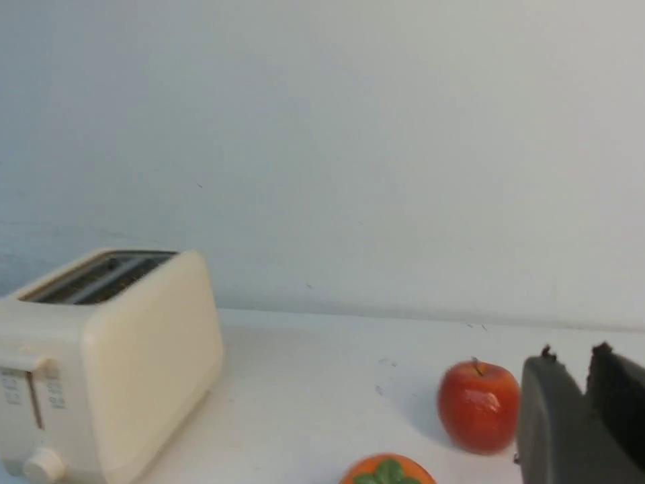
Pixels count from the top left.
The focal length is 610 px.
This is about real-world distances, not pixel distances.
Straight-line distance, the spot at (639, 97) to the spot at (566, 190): 13.4 cm.
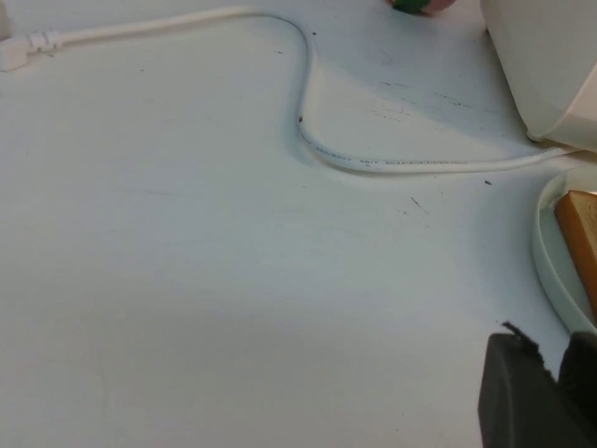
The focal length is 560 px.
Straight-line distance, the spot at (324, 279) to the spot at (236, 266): 4.0 cm.
